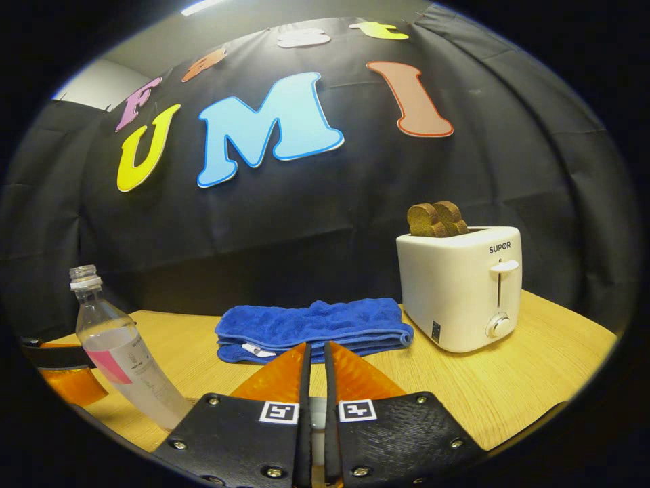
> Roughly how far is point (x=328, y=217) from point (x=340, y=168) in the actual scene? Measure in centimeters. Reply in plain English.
Best guess: 12.1 cm.
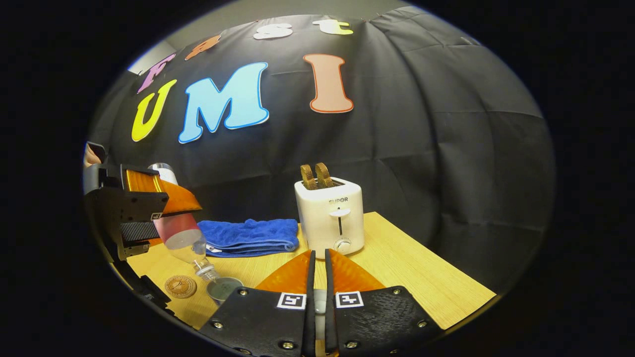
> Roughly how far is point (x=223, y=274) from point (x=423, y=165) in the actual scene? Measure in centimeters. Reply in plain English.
Best guess: 65.3 cm.
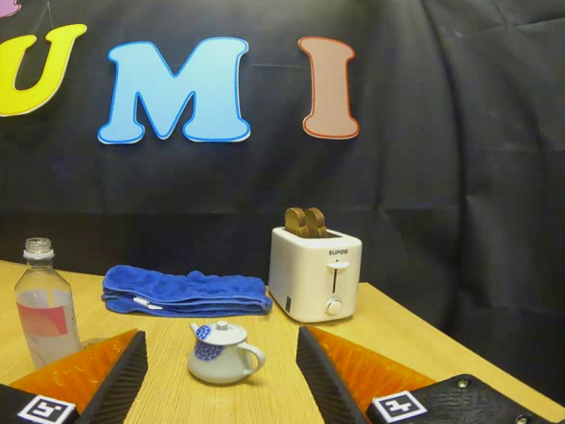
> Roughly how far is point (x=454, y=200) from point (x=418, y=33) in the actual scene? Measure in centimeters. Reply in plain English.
Best guess: 57.9 cm.
